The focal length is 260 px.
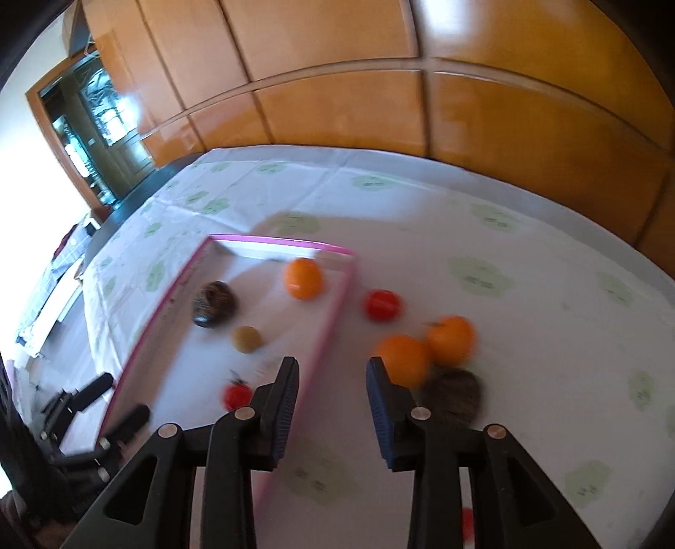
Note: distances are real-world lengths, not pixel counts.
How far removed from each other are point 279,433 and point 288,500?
0.125m

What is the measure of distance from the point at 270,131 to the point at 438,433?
628 millimetres

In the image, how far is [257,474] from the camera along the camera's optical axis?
15.3 cm

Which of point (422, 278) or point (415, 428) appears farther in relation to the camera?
point (422, 278)

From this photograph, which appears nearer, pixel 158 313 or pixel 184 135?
pixel 158 313

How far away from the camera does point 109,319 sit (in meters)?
0.299

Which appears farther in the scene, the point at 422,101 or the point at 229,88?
the point at 229,88

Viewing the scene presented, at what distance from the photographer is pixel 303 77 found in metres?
0.340

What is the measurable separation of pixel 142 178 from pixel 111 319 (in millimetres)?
4158

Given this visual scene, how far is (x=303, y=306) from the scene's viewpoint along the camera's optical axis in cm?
22.9

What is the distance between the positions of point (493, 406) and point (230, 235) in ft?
0.990

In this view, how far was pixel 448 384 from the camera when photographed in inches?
5.95

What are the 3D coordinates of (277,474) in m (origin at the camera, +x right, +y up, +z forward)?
(-0.040, -0.131, 0.154)

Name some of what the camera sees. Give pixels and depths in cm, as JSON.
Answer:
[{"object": "dark brown fruit", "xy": [213, 304], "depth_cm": 22.1}, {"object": "small yellow-green fruit", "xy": [246, 339], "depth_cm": 20.7}, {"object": "pink-rimmed tray", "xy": [338, 304], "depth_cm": 20.2}, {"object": "red tomato", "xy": [236, 395], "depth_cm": 17.0}]

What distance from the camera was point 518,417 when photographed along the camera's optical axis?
0.140 metres

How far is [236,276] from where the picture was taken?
27.0 cm

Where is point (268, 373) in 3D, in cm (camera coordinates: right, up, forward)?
(-5.1, -6.3, 20.0)

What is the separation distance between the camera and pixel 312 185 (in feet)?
1.150
